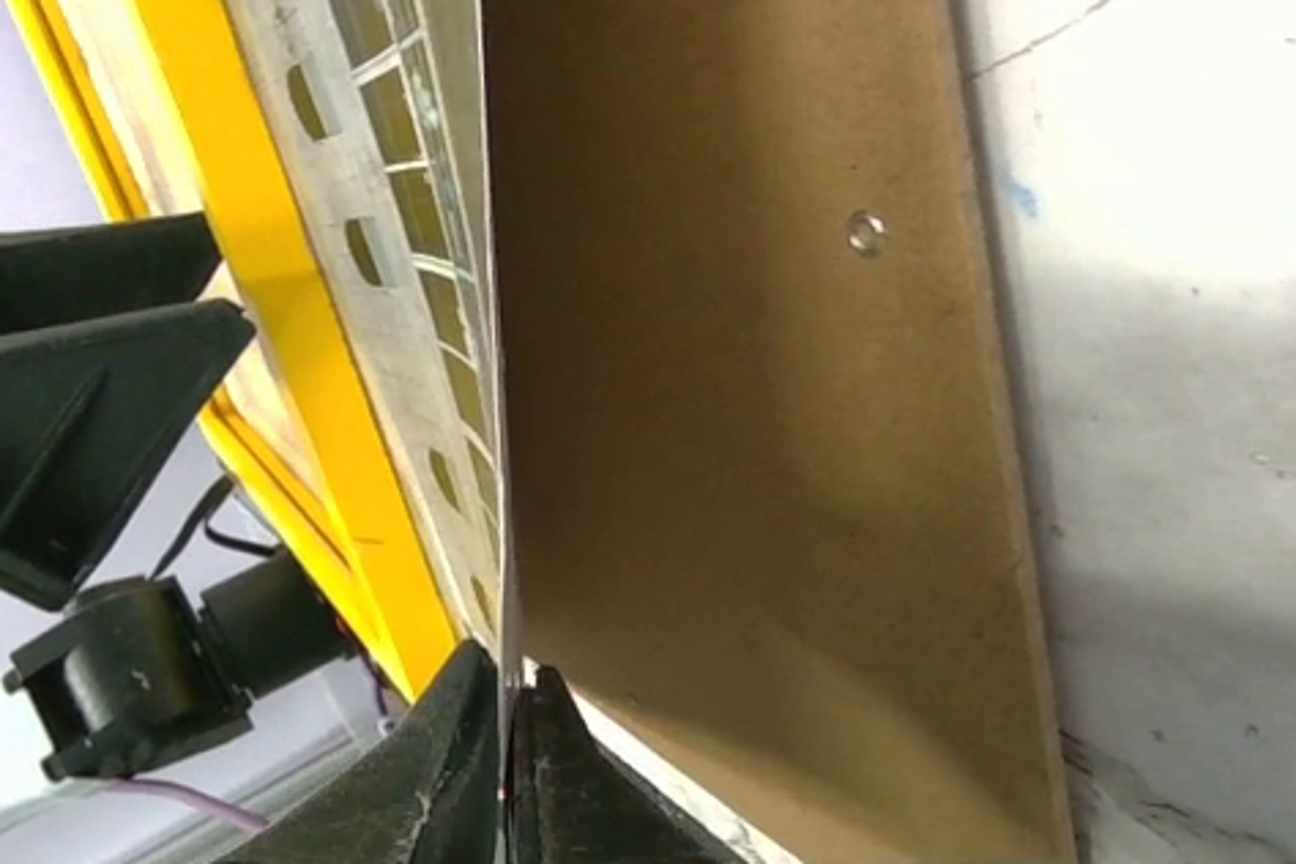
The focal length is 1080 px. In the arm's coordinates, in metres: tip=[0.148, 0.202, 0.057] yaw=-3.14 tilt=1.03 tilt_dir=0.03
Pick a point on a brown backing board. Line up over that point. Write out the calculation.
Brown backing board: at (772, 540)
Spot straight below the gripper: (740, 559)
Offset right in the image ≈ 0.005 m
Offset up in the image ≈ 0.009 m
Image right, in the arm's axes = (cos(yaw), sin(yaw)) = (cos(-3.14), sin(-3.14)) = (-1.000, -0.002)
Image up, in the arm's axes = (-sin(yaw), cos(yaw)) = (0.002, -1.000)
Move = offset right × image right + offset up × image up = 0.005 × (-1.000, -0.002) + 0.009 × (0.002, -1.000) = (-0.005, -0.009) m
Target = tip + move = (0.148, 0.202) + (-0.005, -0.009) = (0.143, 0.193) m
Length of the move = √((-0.005)² + (-0.009)²) = 0.010 m
Lined up before moving (within 0.02 m)? 0.010 < 0.02, so yes
